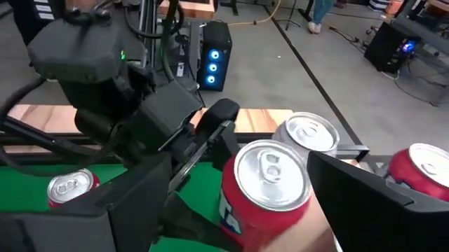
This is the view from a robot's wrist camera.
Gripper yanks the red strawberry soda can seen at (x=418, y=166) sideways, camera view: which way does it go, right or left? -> left
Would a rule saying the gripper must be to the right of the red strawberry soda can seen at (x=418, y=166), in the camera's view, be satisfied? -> no
